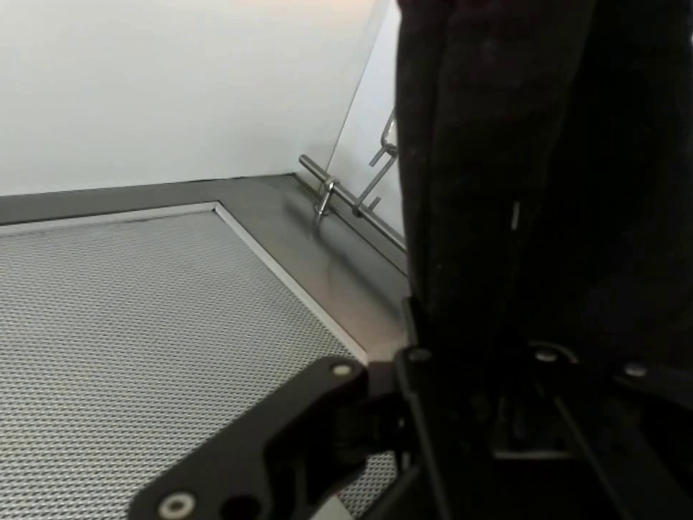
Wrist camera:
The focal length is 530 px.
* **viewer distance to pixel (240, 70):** 41.6 cm
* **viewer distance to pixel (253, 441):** 9.3 cm
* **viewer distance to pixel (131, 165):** 40.9 cm
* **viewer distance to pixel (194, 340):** 32.8 cm
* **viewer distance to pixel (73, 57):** 33.3 cm
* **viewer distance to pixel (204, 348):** 32.7 cm
